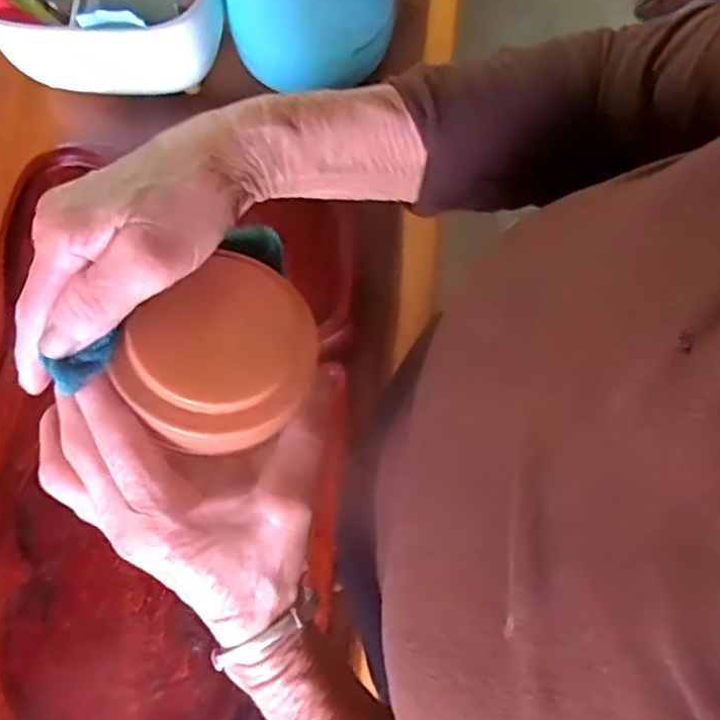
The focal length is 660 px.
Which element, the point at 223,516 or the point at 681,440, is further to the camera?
the point at 223,516

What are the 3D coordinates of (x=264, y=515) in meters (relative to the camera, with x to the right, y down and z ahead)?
(-0.042, 0.067, 0.288)

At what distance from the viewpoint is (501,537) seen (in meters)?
0.216

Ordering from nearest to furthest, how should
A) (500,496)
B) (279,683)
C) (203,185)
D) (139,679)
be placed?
1. (500,496)
2. (203,185)
3. (279,683)
4. (139,679)

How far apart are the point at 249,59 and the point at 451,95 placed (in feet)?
1.196

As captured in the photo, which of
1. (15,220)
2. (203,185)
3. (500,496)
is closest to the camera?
(500,496)

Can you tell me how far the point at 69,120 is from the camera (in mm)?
621

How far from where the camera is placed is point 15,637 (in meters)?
0.480

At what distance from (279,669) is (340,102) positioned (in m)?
0.253

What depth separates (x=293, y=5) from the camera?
544 millimetres

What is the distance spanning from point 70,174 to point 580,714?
20.80 inches

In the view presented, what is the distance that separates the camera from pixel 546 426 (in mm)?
215

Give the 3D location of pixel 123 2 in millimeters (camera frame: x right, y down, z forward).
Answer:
(-207, -314, 553)

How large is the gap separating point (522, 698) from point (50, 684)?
1.337ft

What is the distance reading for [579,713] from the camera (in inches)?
7.39

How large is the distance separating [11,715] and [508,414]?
1.488ft

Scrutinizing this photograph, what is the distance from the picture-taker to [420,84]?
30.4 centimetres

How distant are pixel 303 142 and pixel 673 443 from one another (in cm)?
18.9

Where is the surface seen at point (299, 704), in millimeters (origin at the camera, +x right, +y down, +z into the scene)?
(-27, 150, 299)

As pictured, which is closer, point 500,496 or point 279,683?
point 500,496

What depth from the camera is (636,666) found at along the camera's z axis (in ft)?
0.581

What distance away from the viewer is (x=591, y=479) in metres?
0.200

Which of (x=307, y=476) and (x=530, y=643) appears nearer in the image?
(x=530, y=643)
